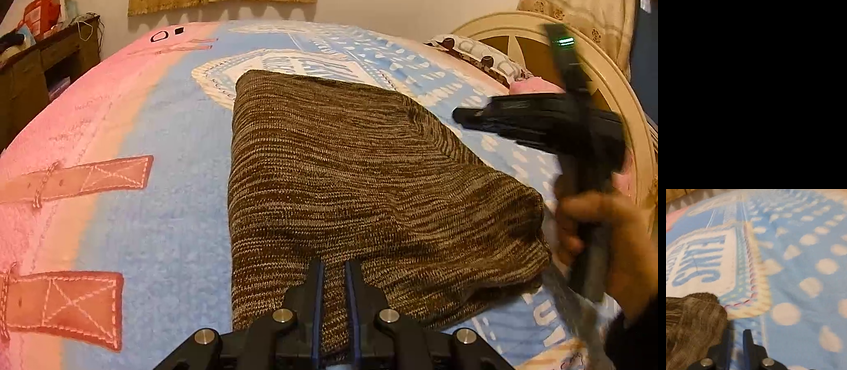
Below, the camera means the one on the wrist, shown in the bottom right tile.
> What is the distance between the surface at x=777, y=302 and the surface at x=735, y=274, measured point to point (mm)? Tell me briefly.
The distance of the surface at x=777, y=302 from the surface at x=735, y=274 is about 86 mm.
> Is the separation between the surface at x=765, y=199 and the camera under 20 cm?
no
